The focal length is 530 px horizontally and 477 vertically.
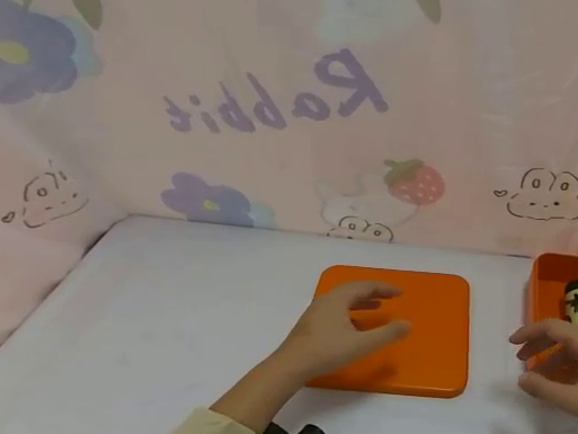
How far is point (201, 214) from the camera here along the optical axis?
769 mm

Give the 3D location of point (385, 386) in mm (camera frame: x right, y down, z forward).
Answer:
(95, 191, 521)

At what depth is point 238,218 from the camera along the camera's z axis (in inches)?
29.64

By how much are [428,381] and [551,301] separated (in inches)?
7.43

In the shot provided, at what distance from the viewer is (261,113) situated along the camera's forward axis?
0.58m

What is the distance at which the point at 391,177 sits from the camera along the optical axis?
0.61 metres

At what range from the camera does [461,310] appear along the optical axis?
0.57m

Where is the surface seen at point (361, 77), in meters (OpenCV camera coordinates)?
(0.069, -0.148, 0.518)

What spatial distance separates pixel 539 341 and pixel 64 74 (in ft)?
1.80

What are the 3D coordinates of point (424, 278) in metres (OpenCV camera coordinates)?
(0.160, 0.081, 0.616)

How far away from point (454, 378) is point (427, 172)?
25.5cm

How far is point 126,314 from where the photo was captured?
656 mm

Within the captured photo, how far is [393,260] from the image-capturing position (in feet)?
2.27

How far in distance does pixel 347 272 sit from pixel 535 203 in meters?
0.25

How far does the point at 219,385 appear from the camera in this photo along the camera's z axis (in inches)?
21.80

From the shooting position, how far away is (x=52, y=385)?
0.58m
